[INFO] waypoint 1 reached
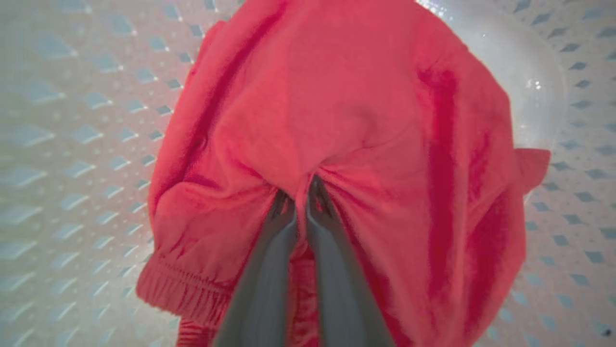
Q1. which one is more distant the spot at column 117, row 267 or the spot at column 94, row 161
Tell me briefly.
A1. Probably the spot at column 117, row 267.

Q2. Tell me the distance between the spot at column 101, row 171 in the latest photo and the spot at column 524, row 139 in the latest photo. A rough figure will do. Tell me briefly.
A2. approx 22 cm

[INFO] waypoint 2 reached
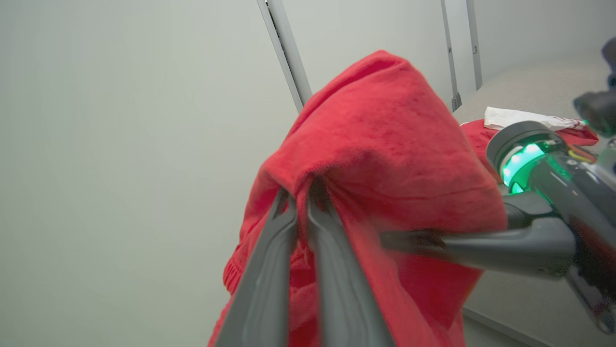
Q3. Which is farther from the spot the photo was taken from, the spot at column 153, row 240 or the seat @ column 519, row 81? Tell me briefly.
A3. The seat @ column 519, row 81, I'd say.

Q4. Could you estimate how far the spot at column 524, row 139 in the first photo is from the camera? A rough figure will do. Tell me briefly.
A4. Approximately 13 cm.

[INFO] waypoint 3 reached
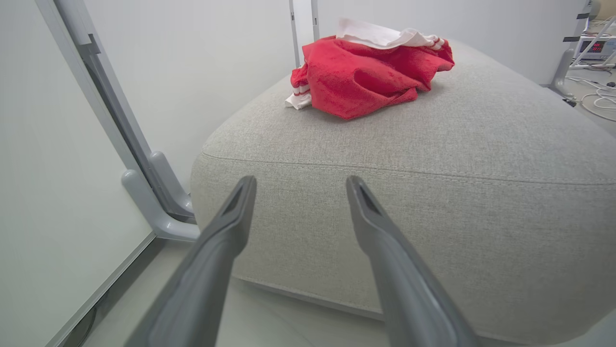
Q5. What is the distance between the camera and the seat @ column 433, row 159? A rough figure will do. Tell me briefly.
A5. Somewhere near 23 cm.

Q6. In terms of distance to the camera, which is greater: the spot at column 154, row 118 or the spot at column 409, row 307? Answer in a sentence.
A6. The spot at column 154, row 118 is farther.

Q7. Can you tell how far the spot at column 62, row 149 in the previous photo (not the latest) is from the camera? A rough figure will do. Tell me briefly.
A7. 40 cm.

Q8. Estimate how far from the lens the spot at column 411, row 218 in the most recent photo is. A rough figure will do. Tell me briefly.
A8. 24 cm or so.

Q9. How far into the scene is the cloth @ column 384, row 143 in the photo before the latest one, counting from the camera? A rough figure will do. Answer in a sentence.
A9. It's about 9 cm away.

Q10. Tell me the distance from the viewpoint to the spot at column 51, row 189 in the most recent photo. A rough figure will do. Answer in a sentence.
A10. The spot at column 51, row 189 in the most recent photo sits about 37 cm away.

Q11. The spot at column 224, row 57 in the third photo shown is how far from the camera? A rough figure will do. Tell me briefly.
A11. 79 cm from the camera.

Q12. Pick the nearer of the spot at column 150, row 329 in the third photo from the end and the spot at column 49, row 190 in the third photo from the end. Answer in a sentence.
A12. That's the spot at column 49, row 190 in the third photo from the end.

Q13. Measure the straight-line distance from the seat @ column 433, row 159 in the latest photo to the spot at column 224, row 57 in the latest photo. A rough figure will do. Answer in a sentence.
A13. I get 78 cm.

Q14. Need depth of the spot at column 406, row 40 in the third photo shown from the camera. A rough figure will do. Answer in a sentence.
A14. That's 29 cm.

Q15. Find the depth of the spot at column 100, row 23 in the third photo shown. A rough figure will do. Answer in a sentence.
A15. The spot at column 100, row 23 in the third photo shown sits about 42 cm away.

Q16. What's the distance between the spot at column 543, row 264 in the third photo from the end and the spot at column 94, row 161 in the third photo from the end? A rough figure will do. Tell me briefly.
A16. 21 cm or so.

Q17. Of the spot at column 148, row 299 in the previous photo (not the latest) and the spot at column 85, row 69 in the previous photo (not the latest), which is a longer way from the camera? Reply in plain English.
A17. Looks like the spot at column 148, row 299 in the previous photo (not the latest).

